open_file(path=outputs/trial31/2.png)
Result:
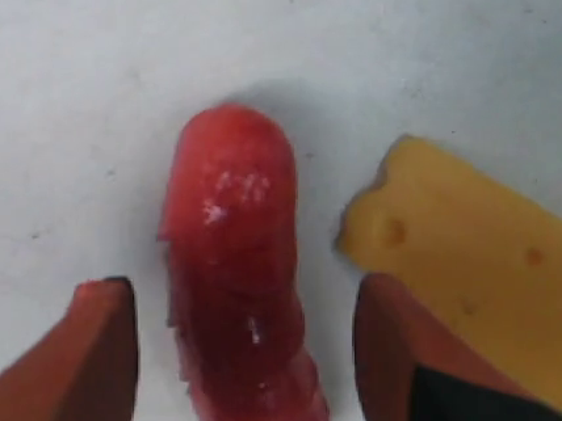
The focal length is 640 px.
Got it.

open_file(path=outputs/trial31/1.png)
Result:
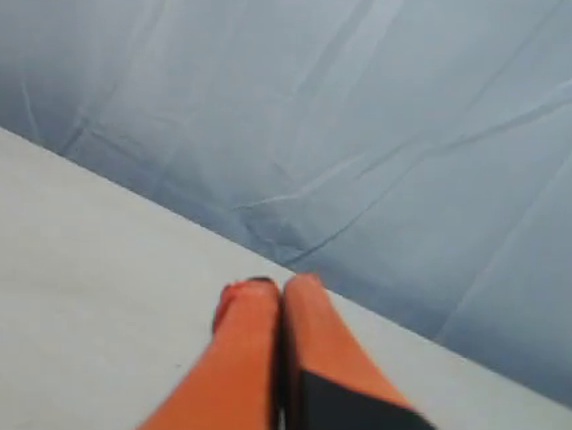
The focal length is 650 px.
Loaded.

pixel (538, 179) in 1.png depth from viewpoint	75 cm
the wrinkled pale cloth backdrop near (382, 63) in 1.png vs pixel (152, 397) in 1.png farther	The wrinkled pale cloth backdrop near (382, 63) in 1.png
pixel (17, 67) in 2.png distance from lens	12 cm
